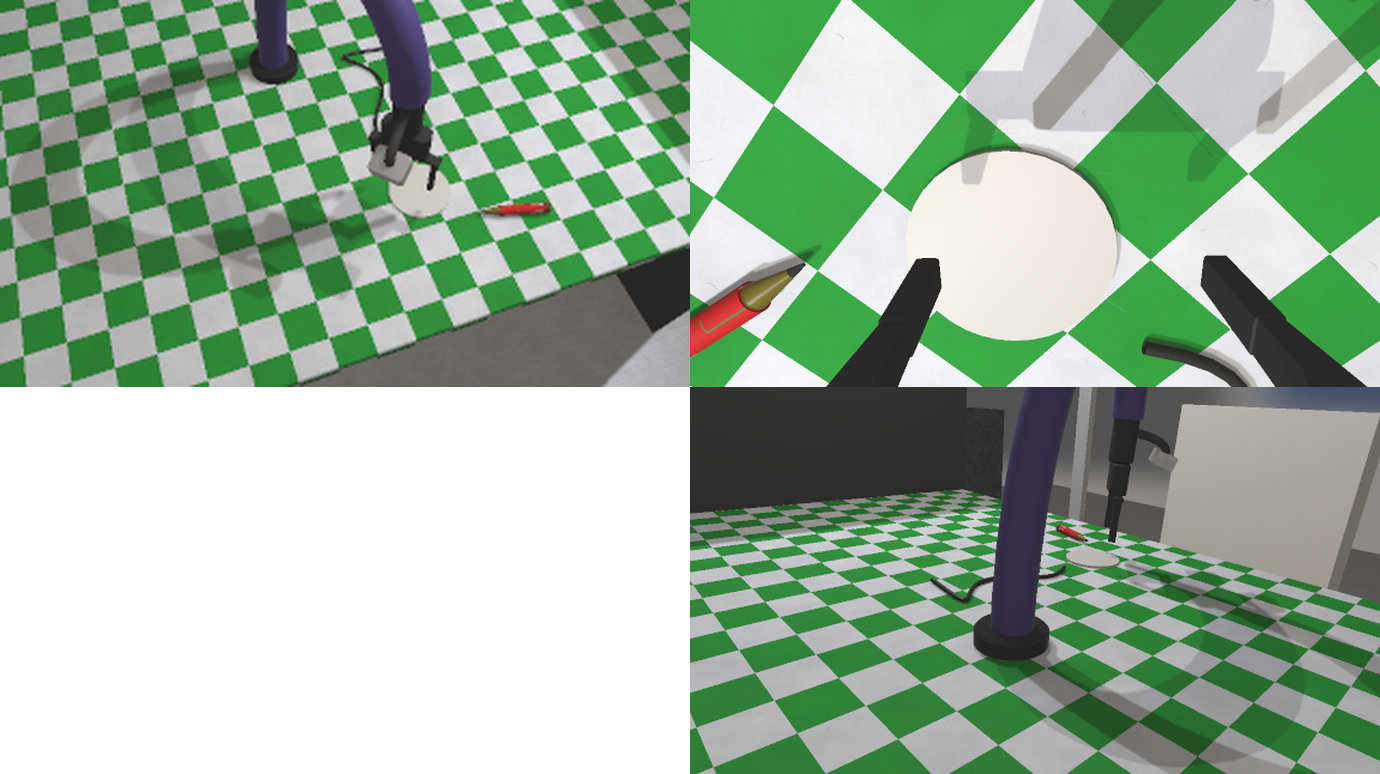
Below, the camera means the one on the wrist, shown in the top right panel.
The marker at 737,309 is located 17 cm from the end effector's fingertips.
